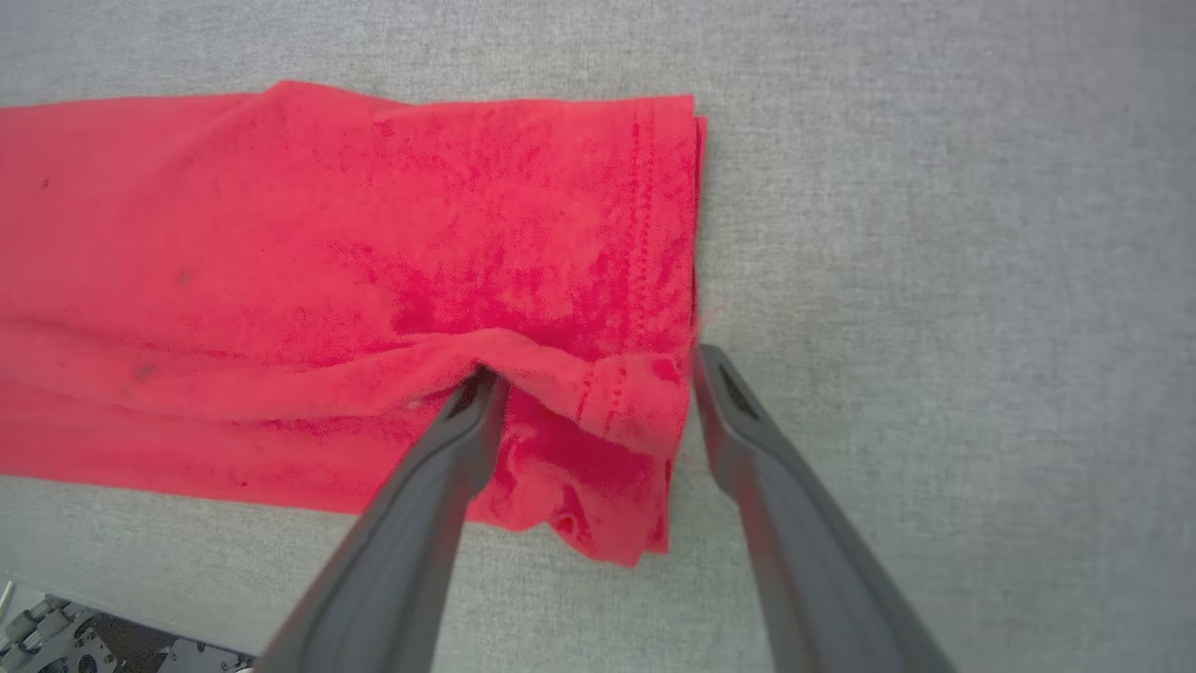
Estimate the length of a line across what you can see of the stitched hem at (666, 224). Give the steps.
Real span ~ 1.6 cm
Edge pixels: (641, 222), (695, 227)
Apparent span = sqrt((695 - 641)**2 + (227 - 222)**2) = 54 px
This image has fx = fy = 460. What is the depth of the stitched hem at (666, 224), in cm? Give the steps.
Depth = focal length * real span / apparent span = 460 * 1.6 / 54 = 13.6 cm
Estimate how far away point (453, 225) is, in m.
0.14
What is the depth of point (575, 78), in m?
0.14
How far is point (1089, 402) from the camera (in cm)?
11.9
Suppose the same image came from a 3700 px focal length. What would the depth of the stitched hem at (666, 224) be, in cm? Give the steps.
Depth = focal length * real span / apparent span = 3700 * 1.6 / 54 = 109.6 cm
